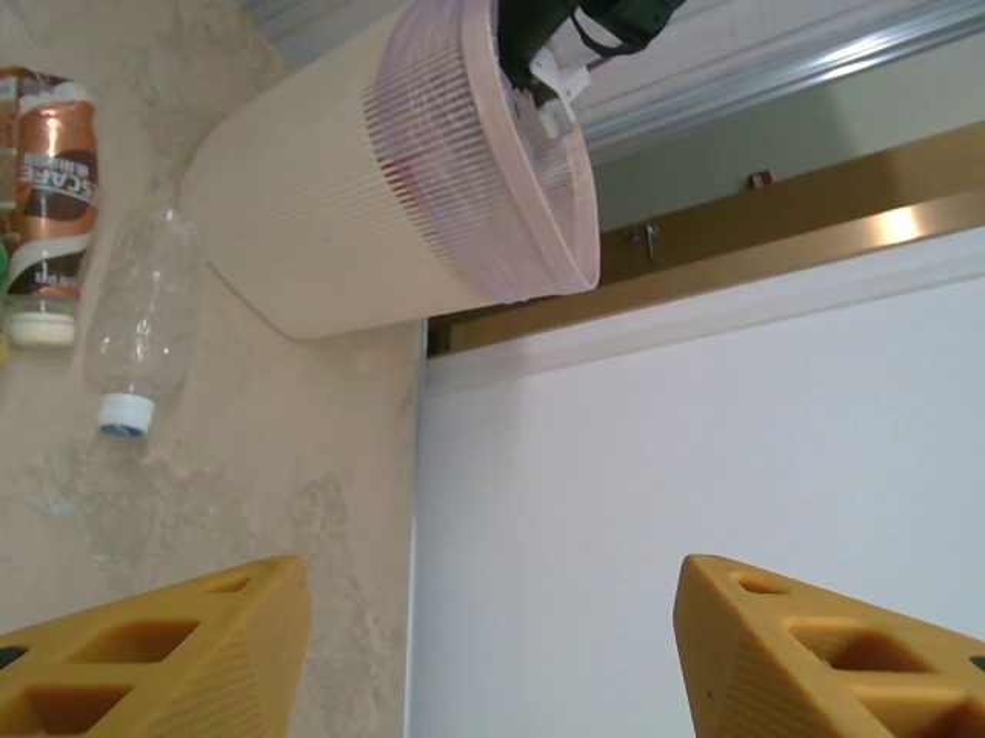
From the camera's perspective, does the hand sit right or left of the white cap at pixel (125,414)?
right
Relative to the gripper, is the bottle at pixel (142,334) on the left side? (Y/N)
Y
